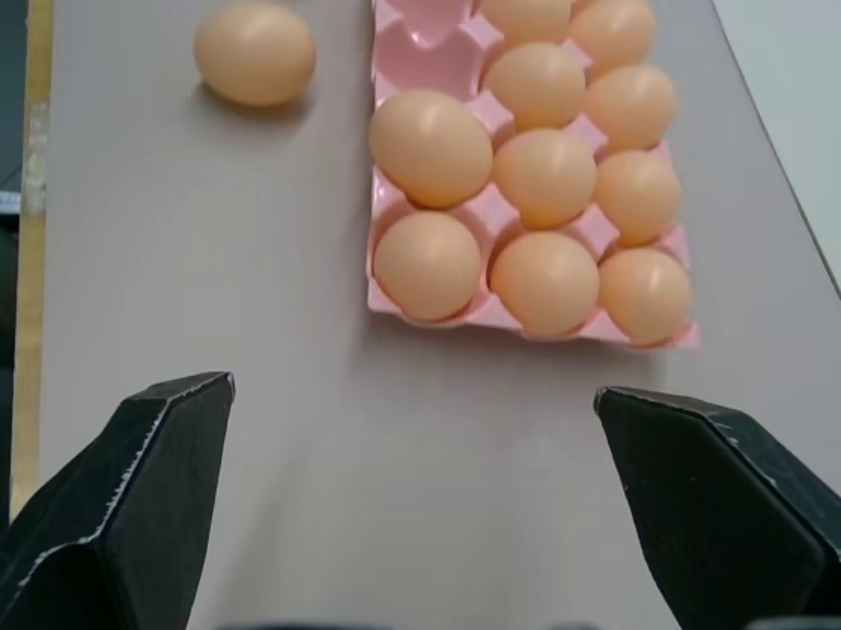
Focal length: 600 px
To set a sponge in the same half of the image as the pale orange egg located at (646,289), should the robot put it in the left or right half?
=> right
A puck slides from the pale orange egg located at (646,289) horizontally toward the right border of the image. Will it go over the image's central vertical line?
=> no
